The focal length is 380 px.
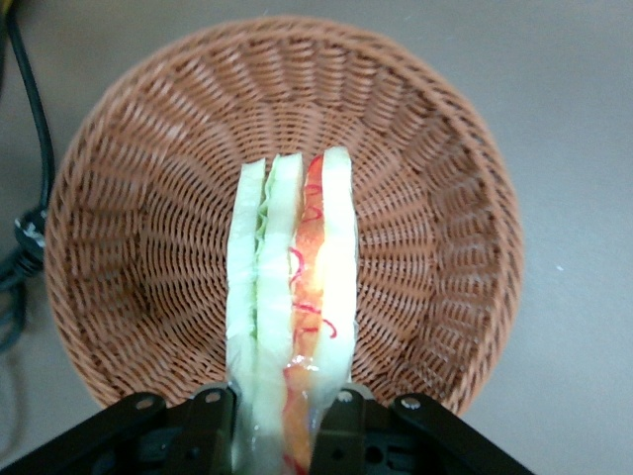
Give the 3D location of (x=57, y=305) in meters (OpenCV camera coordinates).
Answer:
(-0.165, 0.039, 0.240)

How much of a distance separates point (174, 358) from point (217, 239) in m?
0.094

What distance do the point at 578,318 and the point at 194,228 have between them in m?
0.290

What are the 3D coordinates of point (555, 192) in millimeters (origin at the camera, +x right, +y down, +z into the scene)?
(173, -37, 279)

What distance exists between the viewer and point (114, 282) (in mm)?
266

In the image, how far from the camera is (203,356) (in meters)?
0.281

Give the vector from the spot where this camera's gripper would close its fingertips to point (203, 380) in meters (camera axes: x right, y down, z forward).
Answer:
(-0.073, 0.049, 0.118)

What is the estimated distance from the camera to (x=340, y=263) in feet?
0.416

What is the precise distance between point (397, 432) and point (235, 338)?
0.057 m

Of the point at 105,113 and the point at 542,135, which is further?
the point at 542,135

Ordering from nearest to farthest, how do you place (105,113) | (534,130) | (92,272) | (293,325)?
(293,325) → (105,113) → (92,272) → (534,130)

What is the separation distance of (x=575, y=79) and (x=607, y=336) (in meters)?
0.190

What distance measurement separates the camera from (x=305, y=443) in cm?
11.3

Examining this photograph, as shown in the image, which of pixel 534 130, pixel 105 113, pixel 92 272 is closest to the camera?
pixel 105 113

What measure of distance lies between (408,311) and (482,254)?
0.214ft

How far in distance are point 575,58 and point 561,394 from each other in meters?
0.247

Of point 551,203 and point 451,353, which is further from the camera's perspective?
point 551,203

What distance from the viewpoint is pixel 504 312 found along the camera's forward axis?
0.747 feet

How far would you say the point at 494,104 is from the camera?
10.87 inches

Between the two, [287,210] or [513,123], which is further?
[513,123]

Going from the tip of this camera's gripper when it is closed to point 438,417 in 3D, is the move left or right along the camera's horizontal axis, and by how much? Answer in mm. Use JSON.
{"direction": "right", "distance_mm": 45}

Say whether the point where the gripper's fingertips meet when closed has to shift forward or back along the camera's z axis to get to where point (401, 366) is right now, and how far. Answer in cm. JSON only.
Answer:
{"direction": "forward", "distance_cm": 10.7}

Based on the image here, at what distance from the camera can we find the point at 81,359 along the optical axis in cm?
23.9

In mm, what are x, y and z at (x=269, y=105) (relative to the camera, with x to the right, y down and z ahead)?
(-35, -96, 267)

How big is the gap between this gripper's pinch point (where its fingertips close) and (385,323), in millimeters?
122

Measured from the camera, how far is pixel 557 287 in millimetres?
284

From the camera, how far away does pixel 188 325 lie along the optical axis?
0.914 ft
